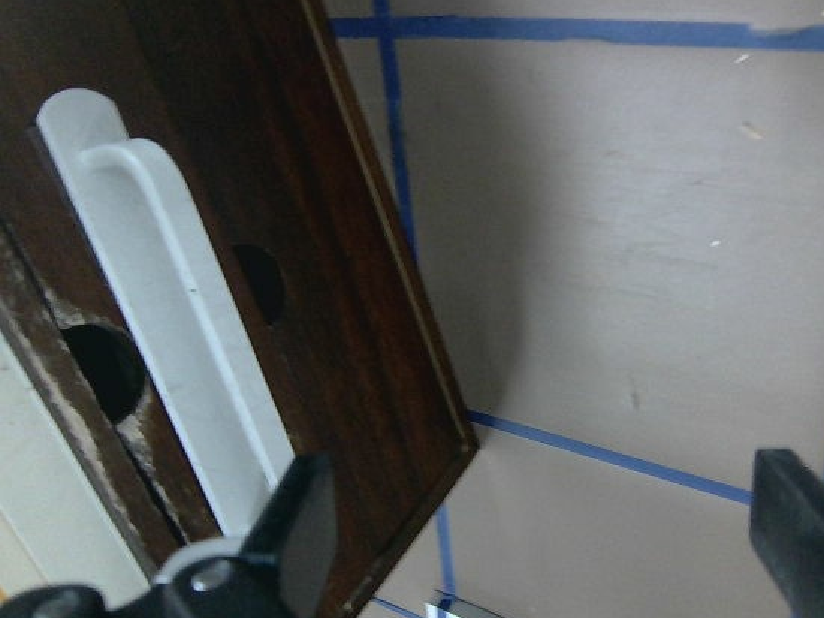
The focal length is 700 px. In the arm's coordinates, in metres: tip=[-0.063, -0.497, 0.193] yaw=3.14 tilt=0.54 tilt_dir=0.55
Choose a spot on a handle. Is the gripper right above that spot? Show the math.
Handle: at (127, 190)
Spot straight below the gripper: (724, 195)
Offset right in the image ≈ -0.176 m
Offset up in the image ≈ 0.030 m
Image right, in the arm's axes = (cos(yaw), sin(yaw)) = (cos(3.14), sin(3.14)) = (-1.000, 0.002)
Image up, in the arm's axes = (-sin(yaw), cos(yaw)) = (-0.002, -1.000)
Move = offset right × image right + offset up × image up = -0.176 × (-1.000, 0.002) + 0.030 × (-0.002, -1.000) = (0.176, -0.030) m
Goal = tip + move = (-0.063, -0.497) + (0.176, -0.030) = (0.113, -0.527) m
Distance to move = √(0.176² + (-0.030)²) = 0.179 m
Lined up (within 0.02 m)? 0.179 ≥ 0.02, so no
